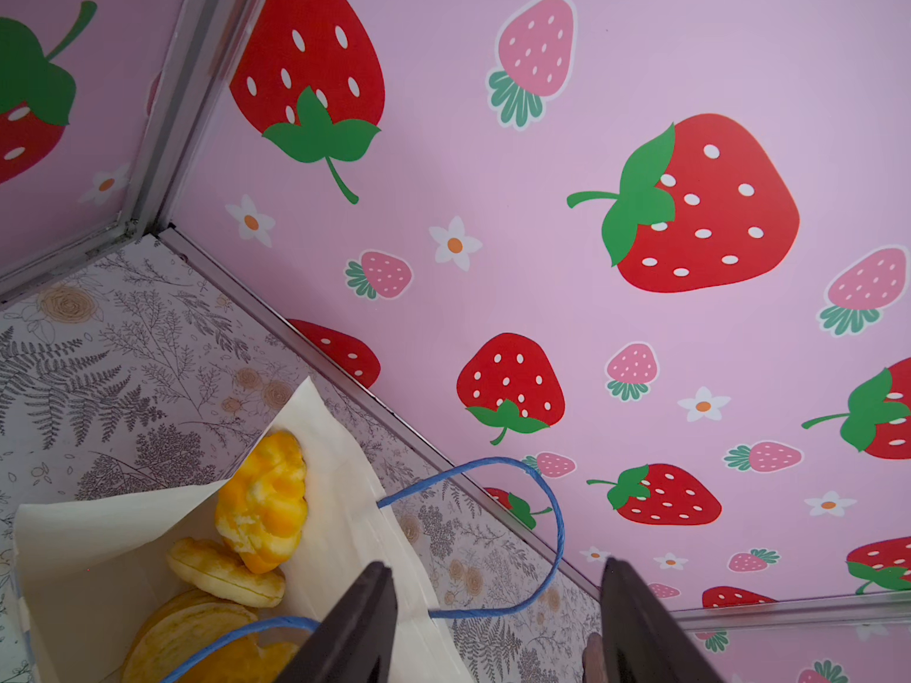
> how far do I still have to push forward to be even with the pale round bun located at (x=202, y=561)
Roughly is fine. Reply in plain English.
0.16m in the pointing direction.
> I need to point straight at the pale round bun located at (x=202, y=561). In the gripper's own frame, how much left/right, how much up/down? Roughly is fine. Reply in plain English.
Move the gripper 0.26m to the left and 0.21m down.
